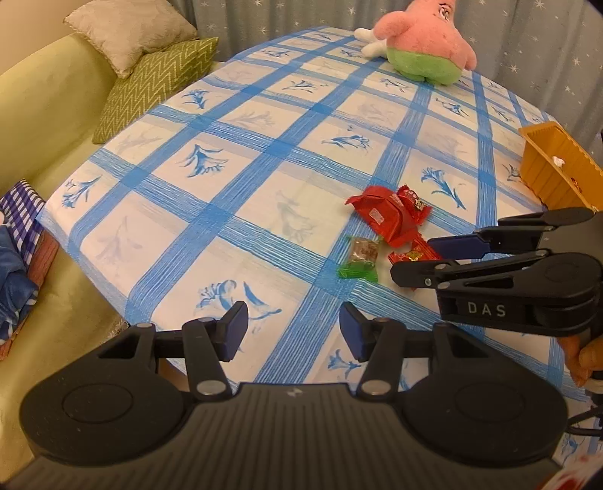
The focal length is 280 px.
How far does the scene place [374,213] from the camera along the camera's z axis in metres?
0.228

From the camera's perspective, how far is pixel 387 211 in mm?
222

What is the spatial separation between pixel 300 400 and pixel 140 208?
0.813 ft

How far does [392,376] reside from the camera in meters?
0.064

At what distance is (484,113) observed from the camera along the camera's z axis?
1.312 feet

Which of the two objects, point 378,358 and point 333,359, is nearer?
point 378,358

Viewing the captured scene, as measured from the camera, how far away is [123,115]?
2.442ft

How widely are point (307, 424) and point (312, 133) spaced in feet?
1.015

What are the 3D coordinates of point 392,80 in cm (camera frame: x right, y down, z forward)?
(17.5, -28.3, 42.6)

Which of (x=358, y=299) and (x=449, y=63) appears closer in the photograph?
(x=358, y=299)

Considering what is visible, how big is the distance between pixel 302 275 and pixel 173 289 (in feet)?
0.324

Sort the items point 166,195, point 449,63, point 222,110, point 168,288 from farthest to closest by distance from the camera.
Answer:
point 449,63
point 222,110
point 166,195
point 168,288

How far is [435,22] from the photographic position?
1.099ft

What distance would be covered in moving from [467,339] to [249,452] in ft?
0.231

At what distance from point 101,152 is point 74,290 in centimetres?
49.5

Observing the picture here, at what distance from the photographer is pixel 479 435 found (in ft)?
0.122

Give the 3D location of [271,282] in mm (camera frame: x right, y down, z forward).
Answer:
(-17, 32, 205)

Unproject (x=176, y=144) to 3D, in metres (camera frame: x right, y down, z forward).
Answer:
(-0.138, -0.111, 0.298)

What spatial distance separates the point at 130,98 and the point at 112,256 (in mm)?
804

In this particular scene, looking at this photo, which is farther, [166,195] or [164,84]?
[164,84]

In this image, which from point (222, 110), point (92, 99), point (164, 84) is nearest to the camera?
point (222, 110)

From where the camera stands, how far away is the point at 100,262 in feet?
0.679

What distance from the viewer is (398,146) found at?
0.309m
